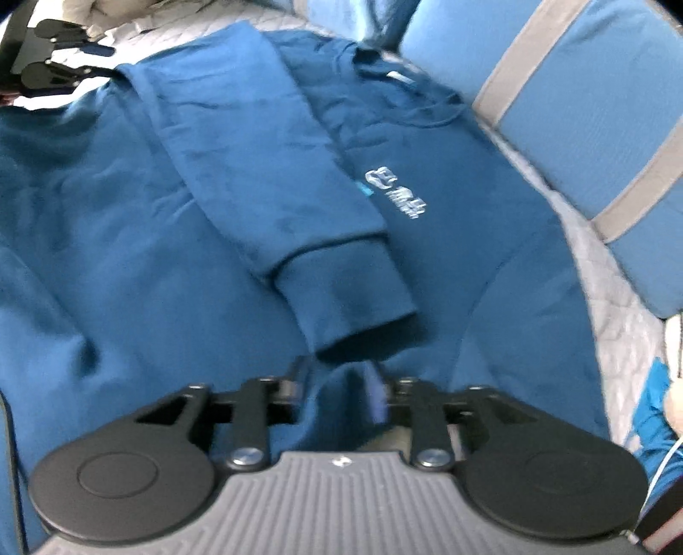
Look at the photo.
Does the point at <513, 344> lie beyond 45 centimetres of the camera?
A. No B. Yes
A
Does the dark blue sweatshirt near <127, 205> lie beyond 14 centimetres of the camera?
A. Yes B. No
A
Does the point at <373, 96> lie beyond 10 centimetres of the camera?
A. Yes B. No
A
